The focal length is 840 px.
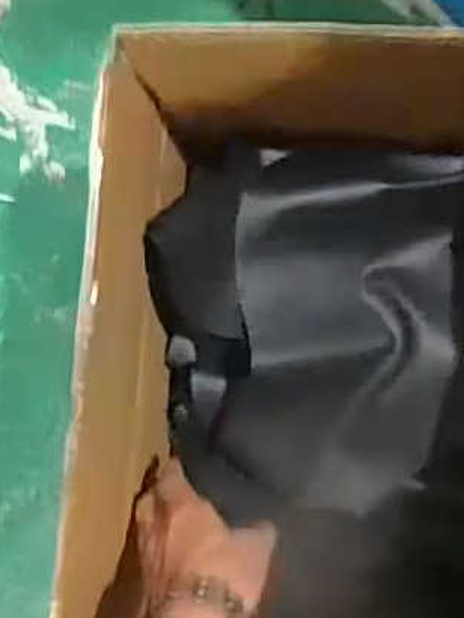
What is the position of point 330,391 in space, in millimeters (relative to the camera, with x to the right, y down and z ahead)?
(74, 61, 621)

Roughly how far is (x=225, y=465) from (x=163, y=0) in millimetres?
446

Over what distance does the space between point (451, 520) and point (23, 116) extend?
495 mm

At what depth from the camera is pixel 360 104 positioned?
1.980 feet

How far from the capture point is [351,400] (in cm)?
62.0

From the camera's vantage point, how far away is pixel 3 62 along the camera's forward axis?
0.749 meters

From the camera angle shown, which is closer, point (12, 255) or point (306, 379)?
point (306, 379)

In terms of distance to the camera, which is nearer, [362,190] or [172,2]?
[362,190]

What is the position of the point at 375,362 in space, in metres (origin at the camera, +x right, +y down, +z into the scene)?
(0.107, 0.040, 0.617)

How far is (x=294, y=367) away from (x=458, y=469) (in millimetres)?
143

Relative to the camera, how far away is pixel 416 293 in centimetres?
60.9

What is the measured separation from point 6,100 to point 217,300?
0.306 m

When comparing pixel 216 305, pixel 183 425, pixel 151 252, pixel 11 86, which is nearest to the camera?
pixel 151 252

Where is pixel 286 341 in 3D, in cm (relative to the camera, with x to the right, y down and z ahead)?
(4.2, 2.5, 63.2)

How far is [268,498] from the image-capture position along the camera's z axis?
632 mm

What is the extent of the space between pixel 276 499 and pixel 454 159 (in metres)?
0.283

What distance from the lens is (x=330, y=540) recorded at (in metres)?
0.615

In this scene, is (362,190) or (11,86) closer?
(362,190)

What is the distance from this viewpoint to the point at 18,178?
0.758 m

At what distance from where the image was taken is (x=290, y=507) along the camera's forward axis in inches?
24.41

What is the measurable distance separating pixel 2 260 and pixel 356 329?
1.108 feet

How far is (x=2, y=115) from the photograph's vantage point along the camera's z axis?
754 mm

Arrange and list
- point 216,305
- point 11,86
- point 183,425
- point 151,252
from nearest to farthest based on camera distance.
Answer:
point 151,252 < point 216,305 < point 183,425 < point 11,86
